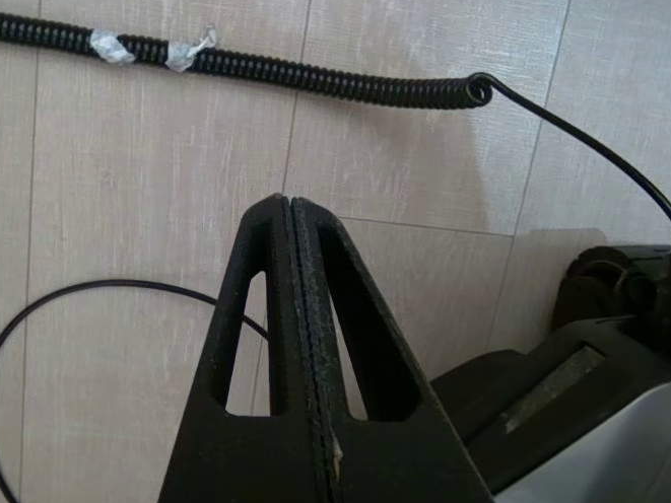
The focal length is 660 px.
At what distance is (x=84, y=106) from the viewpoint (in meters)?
0.50

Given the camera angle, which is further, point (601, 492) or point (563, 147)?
point (563, 147)

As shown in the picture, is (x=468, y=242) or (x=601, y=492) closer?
(x=601, y=492)

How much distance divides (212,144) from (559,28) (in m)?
0.29

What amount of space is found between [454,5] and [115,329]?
38.7 cm

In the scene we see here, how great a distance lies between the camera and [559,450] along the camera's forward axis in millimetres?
355

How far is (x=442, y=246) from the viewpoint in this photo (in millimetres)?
591

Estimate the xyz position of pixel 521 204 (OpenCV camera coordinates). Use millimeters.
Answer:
(154, -40, 593)

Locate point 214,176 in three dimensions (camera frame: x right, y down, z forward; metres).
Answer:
(-0.101, -0.062, 0.538)

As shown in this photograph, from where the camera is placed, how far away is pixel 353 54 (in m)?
0.53

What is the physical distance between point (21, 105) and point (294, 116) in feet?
0.72

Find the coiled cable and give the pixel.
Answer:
(151,55)

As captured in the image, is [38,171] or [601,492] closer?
[601,492]

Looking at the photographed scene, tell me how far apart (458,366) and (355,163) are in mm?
203

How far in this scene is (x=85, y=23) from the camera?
48.8cm

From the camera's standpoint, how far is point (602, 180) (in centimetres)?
59.9

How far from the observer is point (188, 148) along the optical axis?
20.78 inches

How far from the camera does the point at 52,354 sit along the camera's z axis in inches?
21.86
